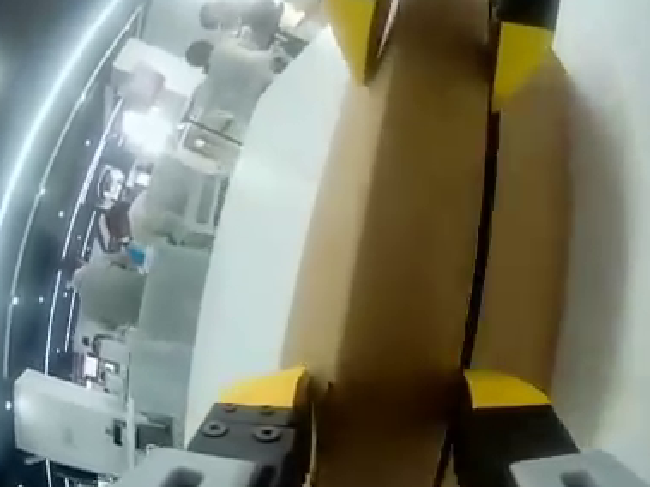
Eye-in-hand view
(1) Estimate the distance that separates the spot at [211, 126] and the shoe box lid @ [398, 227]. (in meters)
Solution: 3.790 meters
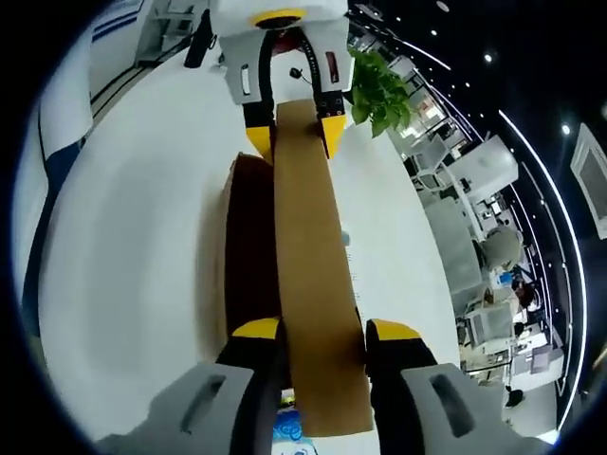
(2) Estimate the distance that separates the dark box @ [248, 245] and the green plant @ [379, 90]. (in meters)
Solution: 0.548 meters
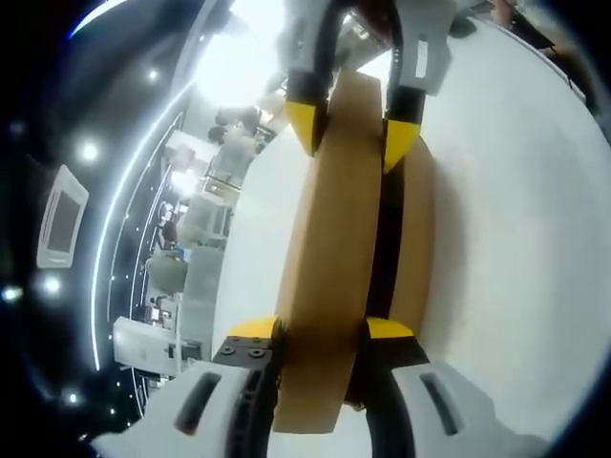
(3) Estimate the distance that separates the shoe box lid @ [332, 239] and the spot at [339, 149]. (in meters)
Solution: 0.062 meters
